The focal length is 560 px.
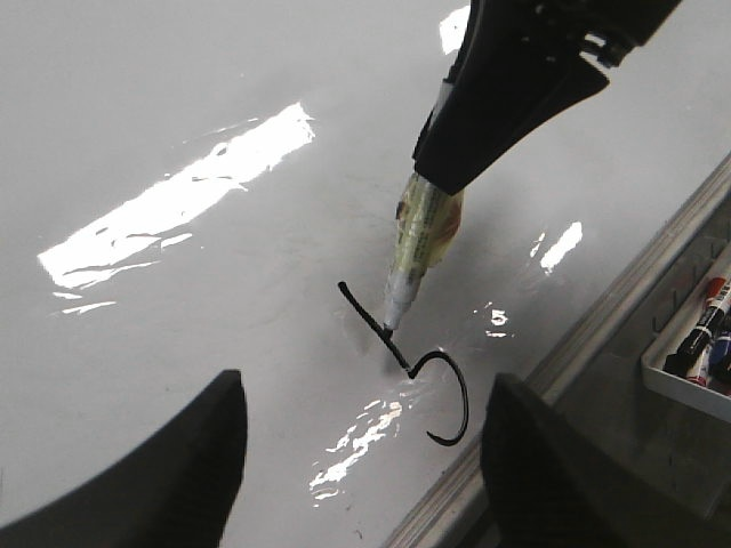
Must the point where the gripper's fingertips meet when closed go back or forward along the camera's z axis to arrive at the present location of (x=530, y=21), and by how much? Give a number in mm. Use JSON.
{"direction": "forward", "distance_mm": 69}

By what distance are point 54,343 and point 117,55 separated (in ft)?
0.511

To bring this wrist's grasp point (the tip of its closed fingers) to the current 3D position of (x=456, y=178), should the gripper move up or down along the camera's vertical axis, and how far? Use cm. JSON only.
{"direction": "up", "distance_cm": 6.1}

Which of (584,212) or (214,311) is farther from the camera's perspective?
(584,212)

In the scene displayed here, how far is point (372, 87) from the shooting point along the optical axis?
34.3cm

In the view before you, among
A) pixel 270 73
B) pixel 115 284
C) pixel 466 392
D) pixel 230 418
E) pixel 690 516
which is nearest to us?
pixel 690 516

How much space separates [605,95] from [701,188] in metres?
0.092

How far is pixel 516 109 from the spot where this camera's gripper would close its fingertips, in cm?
13.0

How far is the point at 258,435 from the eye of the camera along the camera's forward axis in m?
0.246

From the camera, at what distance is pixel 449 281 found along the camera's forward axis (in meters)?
0.306

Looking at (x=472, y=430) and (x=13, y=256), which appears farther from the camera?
(x=472, y=430)

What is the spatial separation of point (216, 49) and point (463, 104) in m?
0.180

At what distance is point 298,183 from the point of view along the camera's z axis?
302mm

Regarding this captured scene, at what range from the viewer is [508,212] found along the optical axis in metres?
0.336

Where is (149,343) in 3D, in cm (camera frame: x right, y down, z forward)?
(-9.5, 4.0, 24.9)

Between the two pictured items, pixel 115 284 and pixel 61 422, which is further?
pixel 115 284

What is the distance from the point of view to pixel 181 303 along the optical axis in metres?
0.260

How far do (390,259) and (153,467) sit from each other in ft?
0.753

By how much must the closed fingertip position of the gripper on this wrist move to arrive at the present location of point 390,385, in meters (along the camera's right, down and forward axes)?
(0.012, 0.032, 0.156)

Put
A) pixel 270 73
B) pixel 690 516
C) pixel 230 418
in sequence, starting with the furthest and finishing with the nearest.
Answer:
1. pixel 270 73
2. pixel 230 418
3. pixel 690 516

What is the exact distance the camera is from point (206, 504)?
87mm

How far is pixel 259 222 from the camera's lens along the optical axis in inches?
11.29

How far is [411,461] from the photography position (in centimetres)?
26.0

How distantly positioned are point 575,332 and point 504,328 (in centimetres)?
4.4

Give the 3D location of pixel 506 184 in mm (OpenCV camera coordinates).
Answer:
(85, -41, 343)

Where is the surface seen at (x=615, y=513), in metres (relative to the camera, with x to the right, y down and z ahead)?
(0.029, 0.031, 0.067)
